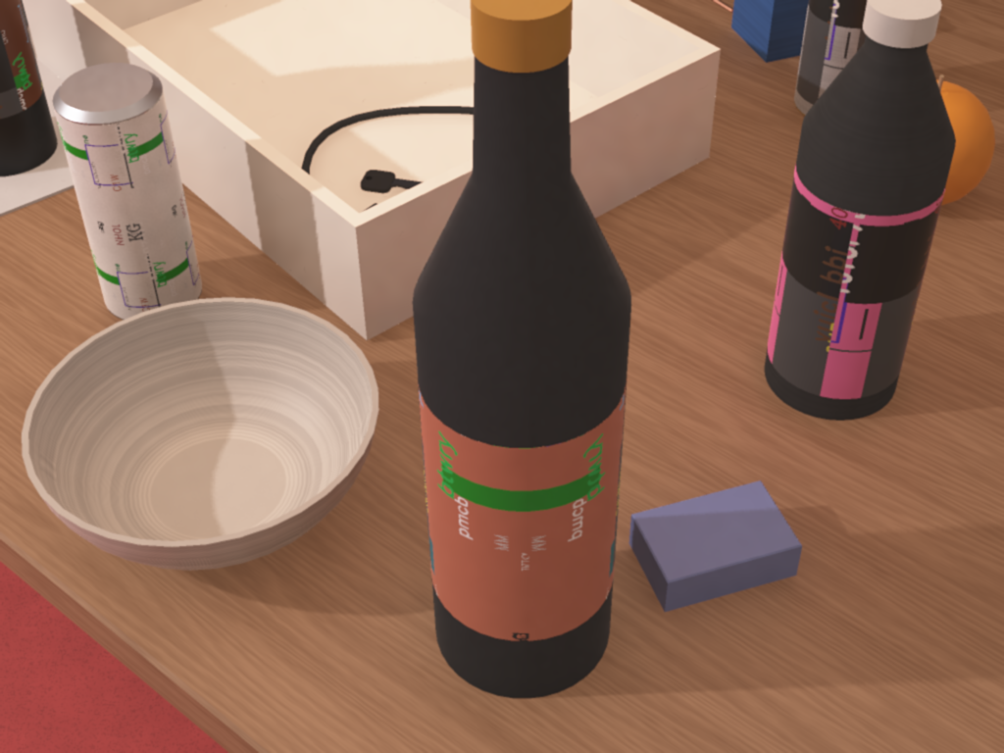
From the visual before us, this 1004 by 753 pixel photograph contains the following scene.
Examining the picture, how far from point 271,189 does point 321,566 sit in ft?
0.735

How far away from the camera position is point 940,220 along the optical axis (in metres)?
0.831

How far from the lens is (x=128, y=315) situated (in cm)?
76.2

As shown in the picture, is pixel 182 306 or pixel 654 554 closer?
pixel 654 554

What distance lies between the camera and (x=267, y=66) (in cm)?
95.5

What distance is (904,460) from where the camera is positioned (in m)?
0.691

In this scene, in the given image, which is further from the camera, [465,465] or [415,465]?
[415,465]

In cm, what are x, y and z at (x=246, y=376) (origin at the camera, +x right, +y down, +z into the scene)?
(-12.7, 0.0, 71.1)

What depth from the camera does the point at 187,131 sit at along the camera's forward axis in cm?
81.9

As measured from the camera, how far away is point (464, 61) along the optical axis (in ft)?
3.139

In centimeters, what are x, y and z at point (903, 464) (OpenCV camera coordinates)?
(19.4, 4.2, 68.9)

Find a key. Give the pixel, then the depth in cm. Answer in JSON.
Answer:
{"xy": [384, 181], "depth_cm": 85.1}

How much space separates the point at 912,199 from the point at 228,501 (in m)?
0.340

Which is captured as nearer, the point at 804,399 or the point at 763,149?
the point at 804,399

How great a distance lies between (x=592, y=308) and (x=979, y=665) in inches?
10.33

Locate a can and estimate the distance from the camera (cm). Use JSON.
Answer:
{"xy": [128, 186], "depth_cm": 70.5}

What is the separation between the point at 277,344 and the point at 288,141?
226 millimetres

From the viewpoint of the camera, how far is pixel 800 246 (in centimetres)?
66.0

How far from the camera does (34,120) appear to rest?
2.824 feet
